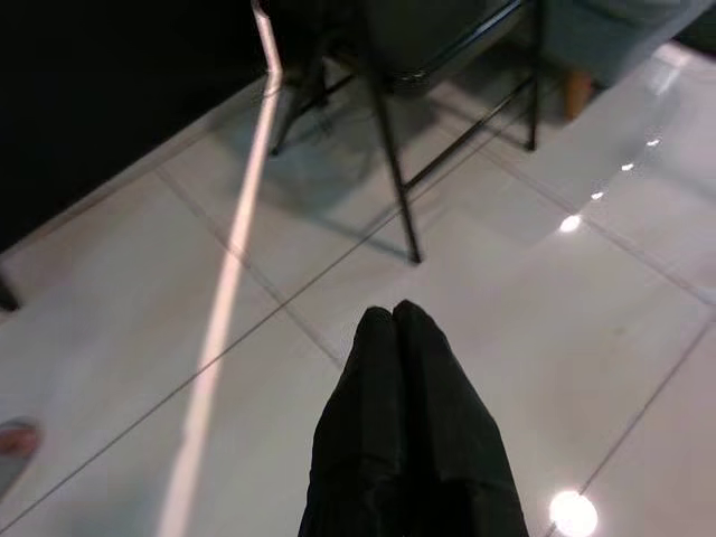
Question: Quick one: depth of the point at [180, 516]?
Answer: About 700 millimetres

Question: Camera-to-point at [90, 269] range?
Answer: About 916 millimetres

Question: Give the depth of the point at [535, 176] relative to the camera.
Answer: About 950 millimetres

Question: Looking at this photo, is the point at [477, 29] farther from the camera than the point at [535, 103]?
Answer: No

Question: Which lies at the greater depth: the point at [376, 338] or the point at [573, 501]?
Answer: The point at [573, 501]

